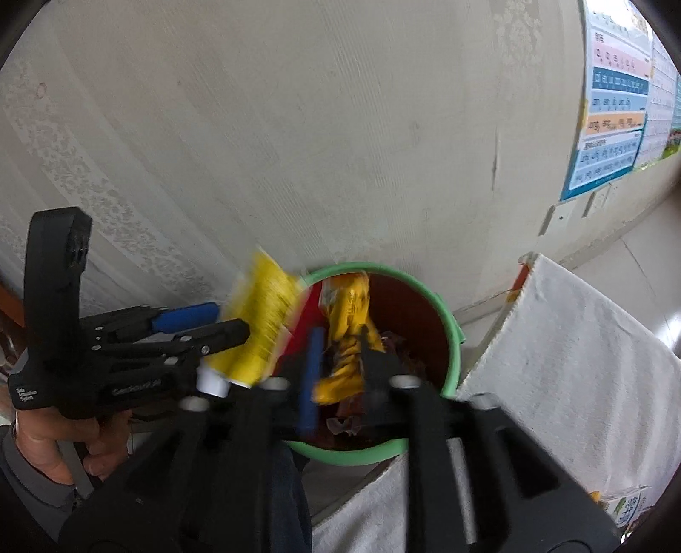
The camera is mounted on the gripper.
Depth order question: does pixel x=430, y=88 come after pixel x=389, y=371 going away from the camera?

Yes.

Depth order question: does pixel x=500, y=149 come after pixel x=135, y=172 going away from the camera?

Yes.

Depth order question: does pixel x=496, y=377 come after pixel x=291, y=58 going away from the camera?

Yes.

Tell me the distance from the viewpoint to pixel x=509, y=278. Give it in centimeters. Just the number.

55.7

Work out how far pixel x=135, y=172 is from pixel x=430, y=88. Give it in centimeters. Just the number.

31.0

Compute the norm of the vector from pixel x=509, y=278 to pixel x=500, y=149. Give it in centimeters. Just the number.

41.0

